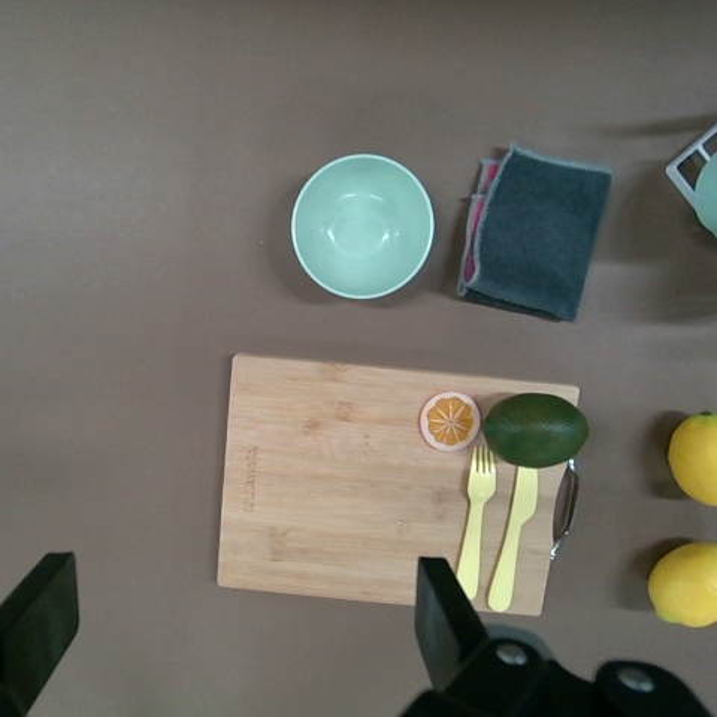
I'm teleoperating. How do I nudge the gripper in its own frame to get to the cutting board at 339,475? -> 62 mm to the right, then 97 mm down, then 387 mm forward
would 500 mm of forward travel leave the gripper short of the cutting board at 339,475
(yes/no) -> no
